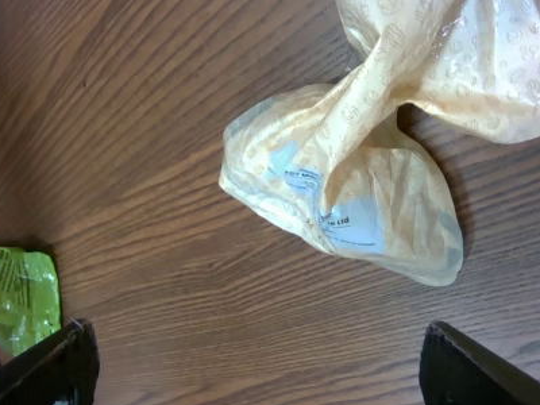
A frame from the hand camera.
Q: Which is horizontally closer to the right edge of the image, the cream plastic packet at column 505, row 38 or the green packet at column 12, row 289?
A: the cream plastic packet
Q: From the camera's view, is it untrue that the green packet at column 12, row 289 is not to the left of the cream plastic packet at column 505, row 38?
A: yes
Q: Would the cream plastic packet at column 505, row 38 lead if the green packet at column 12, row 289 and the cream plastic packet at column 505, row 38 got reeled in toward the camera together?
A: yes
